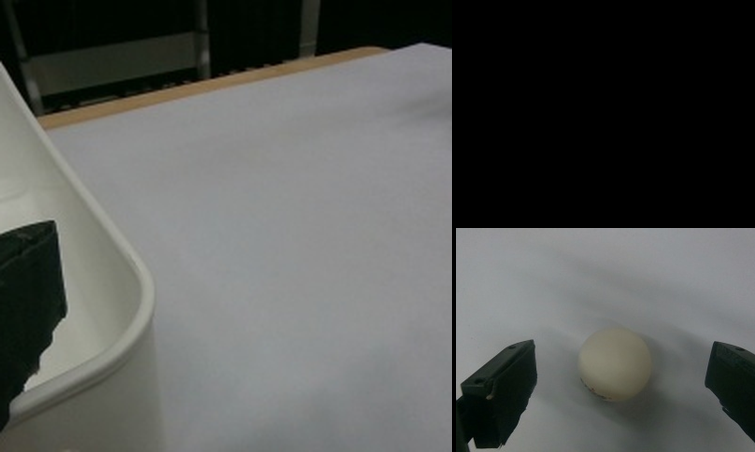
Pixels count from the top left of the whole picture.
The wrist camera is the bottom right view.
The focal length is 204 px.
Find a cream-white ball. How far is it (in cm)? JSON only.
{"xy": [615, 363], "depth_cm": 9.6}
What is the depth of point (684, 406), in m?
0.122
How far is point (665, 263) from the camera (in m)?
0.149
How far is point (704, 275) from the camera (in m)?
0.145
